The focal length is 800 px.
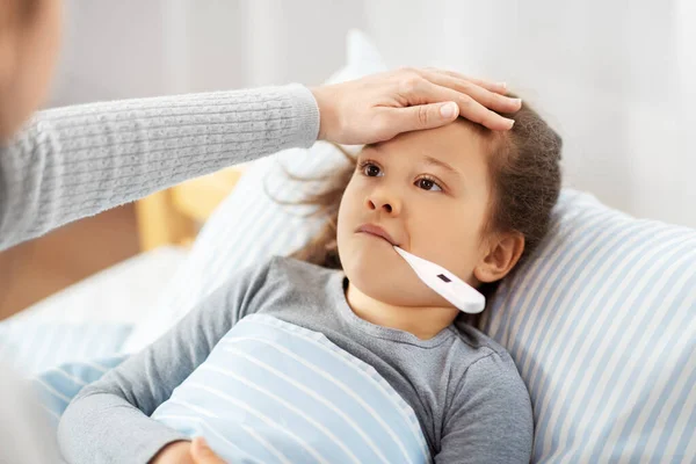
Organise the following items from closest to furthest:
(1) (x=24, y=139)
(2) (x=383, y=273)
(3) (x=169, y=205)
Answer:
1. (1) (x=24, y=139)
2. (2) (x=383, y=273)
3. (3) (x=169, y=205)

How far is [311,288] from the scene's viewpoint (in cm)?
106

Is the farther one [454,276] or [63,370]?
[63,370]

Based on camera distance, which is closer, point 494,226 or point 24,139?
point 24,139

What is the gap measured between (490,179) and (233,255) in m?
0.47

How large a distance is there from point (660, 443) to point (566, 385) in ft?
0.38

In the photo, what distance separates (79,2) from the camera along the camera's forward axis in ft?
8.39

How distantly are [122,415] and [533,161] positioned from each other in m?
0.57

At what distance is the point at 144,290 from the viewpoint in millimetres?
1625

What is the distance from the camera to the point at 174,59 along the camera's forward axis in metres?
2.46

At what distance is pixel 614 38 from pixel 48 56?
0.90m

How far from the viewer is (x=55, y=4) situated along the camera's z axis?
61cm

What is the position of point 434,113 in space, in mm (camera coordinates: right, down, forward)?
(101, -139, 941)

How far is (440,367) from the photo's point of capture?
0.95 m

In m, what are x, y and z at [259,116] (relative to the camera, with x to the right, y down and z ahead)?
(-0.11, -0.14, 0.96)

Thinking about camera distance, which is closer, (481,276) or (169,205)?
(481,276)

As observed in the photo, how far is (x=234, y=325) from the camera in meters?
1.02

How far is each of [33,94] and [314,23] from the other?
128 centimetres

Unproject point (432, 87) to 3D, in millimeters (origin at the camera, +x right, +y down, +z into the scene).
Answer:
(102, -175, 975)

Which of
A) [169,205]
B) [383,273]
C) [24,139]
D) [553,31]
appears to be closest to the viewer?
[24,139]

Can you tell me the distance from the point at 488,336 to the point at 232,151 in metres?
0.40

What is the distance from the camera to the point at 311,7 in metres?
1.80

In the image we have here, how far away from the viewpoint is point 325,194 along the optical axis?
1242 mm
